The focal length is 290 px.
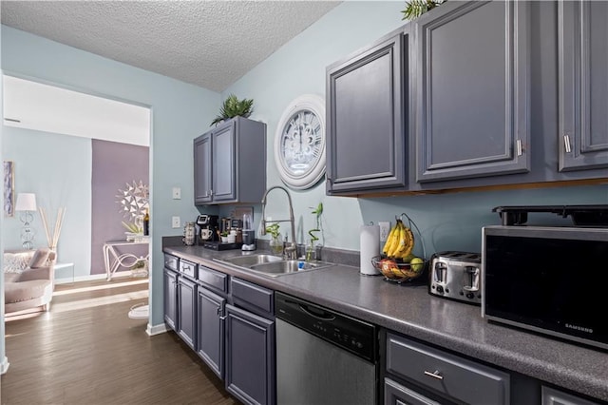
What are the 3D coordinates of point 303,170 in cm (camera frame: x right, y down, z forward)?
(0, -25, 224)

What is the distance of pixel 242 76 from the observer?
3057 millimetres

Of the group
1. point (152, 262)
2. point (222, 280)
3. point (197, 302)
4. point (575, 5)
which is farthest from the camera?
point (152, 262)

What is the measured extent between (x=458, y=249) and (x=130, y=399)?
2.22 meters

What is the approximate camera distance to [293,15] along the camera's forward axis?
2146 millimetres

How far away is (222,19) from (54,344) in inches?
128

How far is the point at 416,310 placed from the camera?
1.02 m

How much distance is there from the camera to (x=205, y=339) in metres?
2.12

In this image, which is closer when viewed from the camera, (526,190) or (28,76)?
(526,190)

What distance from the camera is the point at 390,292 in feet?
4.11

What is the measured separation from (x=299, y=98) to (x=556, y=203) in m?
1.76

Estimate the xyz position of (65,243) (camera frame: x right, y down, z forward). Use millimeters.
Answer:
(-4209, 728, 5047)

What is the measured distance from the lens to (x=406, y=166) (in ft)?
4.22

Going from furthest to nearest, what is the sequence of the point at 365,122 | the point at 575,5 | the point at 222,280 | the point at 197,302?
the point at 197,302 > the point at 222,280 > the point at 365,122 > the point at 575,5

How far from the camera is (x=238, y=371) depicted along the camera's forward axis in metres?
1.72

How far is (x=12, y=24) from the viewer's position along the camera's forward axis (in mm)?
2244

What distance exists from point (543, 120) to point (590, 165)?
0.19 m

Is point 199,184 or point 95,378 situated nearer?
point 95,378

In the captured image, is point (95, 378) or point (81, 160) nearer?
point (95, 378)

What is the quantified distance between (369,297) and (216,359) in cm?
137

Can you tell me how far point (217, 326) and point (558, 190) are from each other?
2003mm

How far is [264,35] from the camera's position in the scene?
93.7 inches

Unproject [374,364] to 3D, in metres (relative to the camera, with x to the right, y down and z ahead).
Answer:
(0.25, 0.57, 1.02)
